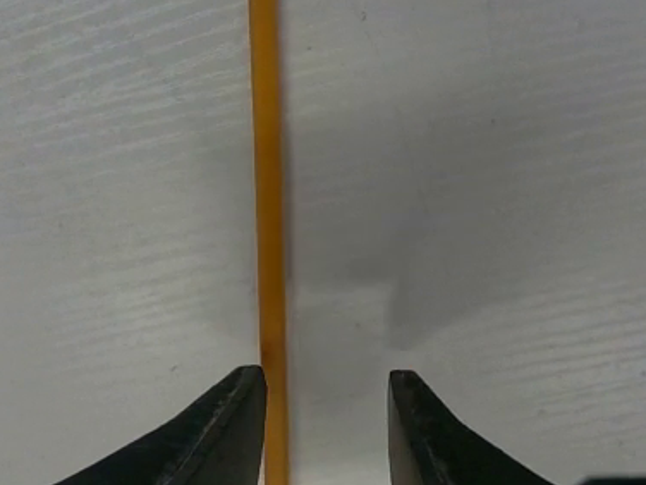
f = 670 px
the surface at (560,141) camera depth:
130 mm
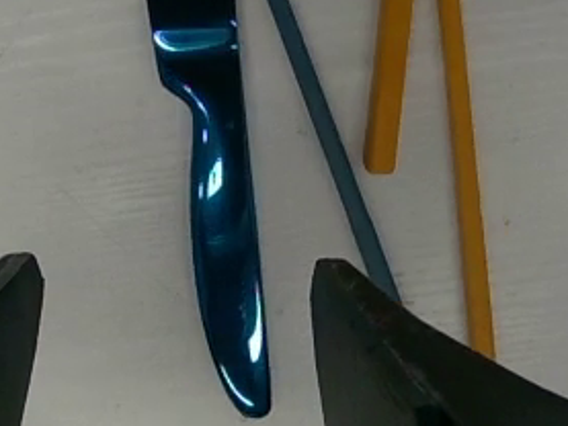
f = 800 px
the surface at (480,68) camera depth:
192 mm
